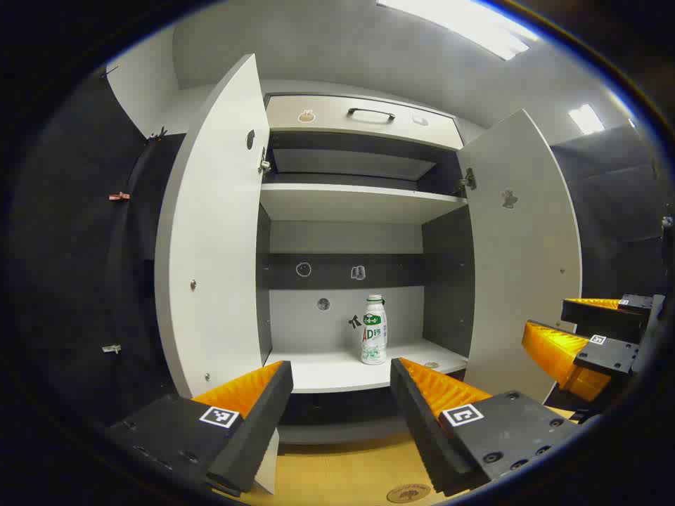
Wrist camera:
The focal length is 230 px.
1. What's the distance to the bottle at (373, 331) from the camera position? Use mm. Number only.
501
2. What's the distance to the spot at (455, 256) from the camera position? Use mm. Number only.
545
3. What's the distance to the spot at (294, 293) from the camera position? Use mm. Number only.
656
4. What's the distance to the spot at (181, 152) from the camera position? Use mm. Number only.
134
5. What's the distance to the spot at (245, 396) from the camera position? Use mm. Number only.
93
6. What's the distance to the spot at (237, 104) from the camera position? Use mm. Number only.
204
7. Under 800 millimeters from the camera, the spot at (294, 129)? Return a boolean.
true
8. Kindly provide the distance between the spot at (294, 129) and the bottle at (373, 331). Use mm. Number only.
566
